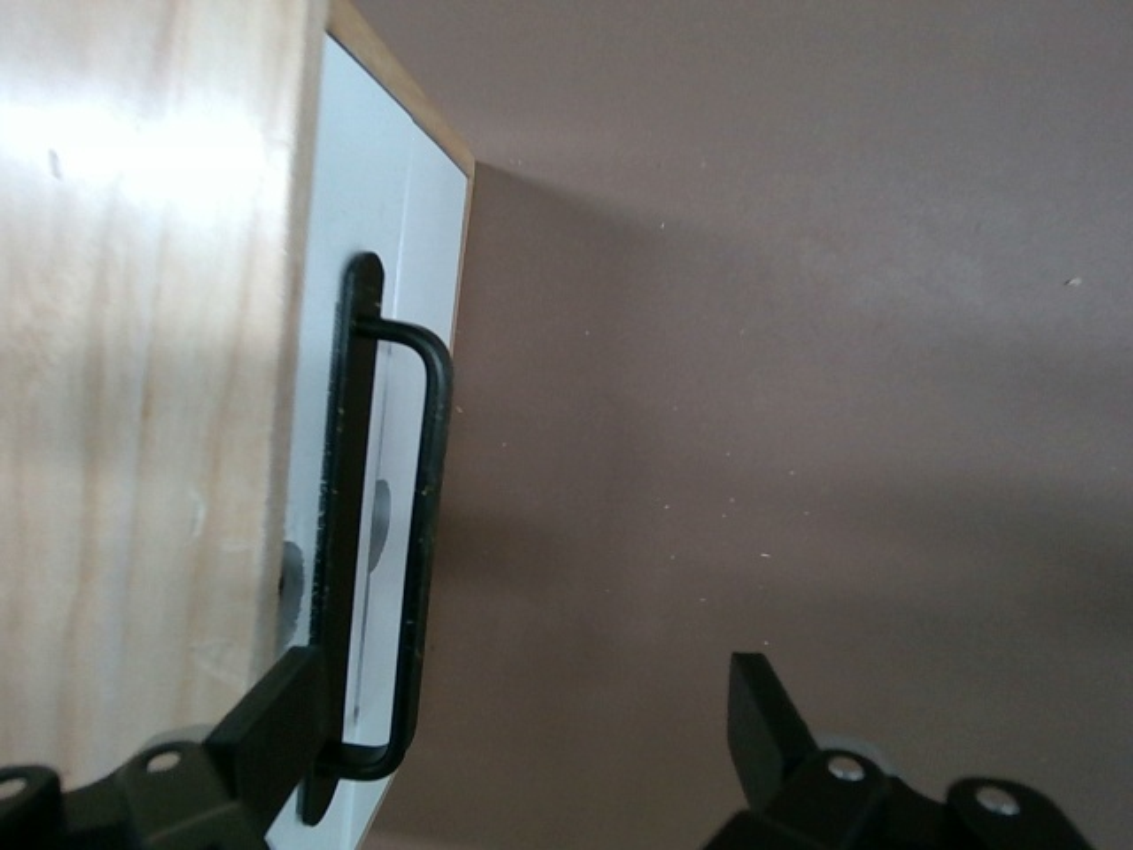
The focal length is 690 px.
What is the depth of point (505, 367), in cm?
38.5
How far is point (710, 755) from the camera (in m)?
0.41
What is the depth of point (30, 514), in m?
0.18
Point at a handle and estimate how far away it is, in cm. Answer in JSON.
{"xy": [344, 760], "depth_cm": 22.5}
